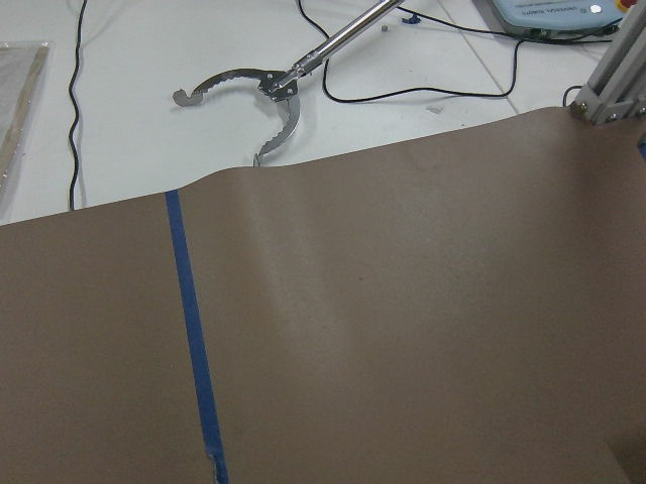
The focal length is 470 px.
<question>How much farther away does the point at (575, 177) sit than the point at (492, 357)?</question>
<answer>8.0 centimeters</answer>
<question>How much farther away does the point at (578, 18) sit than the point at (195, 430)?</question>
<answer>34.3 centimeters</answer>
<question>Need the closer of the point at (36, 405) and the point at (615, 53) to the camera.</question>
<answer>the point at (36, 405)</answer>
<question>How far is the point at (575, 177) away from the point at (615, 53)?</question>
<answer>10.2 centimeters</answer>
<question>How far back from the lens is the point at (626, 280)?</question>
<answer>34.4 centimeters</answer>
